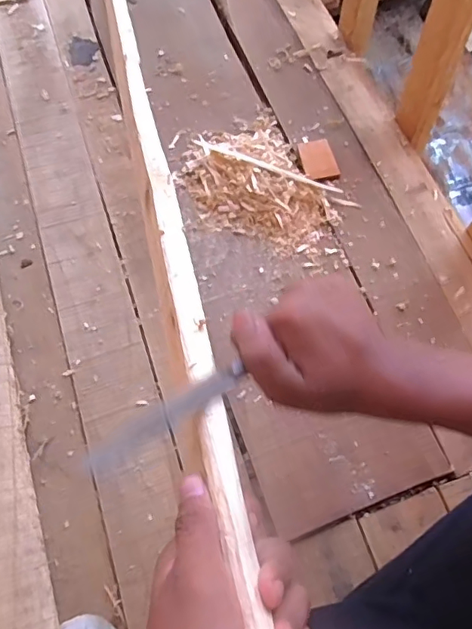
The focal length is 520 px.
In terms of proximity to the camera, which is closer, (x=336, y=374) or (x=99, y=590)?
(x=336, y=374)

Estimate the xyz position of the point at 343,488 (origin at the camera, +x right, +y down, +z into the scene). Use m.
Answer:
(0.109, 0.178, 0.535)

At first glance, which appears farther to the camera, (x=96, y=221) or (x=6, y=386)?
(x=96, y=221)

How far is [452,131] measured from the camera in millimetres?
1265

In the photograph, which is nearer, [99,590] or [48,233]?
[99,590]

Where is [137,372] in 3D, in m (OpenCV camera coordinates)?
(-0.109, 0.064, 0.578)

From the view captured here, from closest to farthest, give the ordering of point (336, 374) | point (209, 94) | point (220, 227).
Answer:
point (336, 374) < point (220, 227) < point (209, 94)

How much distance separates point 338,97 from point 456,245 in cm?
28.5

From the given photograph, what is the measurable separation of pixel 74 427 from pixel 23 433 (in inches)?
1.97

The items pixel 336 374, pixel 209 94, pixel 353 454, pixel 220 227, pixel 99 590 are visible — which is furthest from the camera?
pixel 209 94

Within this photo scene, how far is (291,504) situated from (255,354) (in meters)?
0.274

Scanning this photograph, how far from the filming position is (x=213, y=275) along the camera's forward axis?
2.067ft

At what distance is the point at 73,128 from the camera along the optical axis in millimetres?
729

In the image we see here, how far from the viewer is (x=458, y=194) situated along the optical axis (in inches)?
47.71

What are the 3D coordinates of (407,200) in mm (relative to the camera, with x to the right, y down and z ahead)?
(223, -148, 682)

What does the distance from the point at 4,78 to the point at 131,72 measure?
335 millimetres

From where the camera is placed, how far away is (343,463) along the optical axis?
0.542 m

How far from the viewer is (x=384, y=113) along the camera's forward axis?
30.04 inches

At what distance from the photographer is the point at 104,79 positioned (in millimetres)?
775

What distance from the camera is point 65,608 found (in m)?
0.473

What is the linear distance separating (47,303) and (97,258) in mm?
81

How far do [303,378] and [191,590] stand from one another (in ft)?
0.442

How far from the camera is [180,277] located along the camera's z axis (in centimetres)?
36.5
